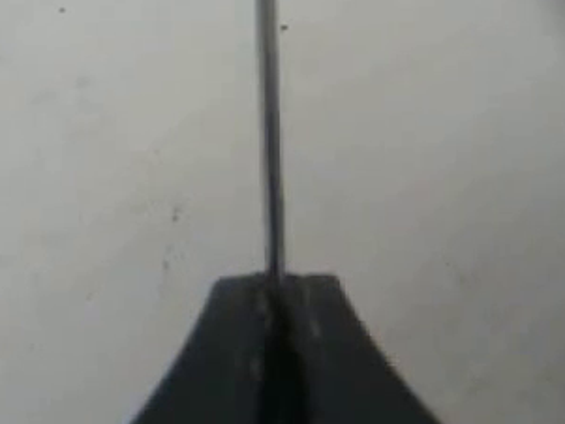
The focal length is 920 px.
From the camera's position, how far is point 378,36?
0.715 feet

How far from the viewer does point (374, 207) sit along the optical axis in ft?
0.734

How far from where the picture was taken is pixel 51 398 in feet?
0.767

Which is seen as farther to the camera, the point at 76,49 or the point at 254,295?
the point at 76,49

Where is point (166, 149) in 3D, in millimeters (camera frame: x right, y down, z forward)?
(-28, -15, 224)

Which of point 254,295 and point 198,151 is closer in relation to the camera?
point 254,295

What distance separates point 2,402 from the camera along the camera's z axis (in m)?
0.234

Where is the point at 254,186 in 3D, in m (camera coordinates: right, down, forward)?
(-0.007, -0.006, 0.224)

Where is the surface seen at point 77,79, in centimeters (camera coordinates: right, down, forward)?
(-5.0, -3.2, 22.3)

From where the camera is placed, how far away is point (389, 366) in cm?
9.4

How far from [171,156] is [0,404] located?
2.92 inches

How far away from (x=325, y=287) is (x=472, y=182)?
11.7 cm

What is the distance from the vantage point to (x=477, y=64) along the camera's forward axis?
0.715ft

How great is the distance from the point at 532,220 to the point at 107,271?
0.103 meters

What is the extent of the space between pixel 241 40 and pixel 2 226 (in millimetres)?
74

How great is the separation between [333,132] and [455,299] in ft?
0.161

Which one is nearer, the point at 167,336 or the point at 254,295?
the point at 254,295

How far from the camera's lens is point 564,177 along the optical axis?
221 mm

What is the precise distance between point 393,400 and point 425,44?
0.144 meters

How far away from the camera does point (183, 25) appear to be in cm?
22.0

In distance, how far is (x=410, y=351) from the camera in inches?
8.97
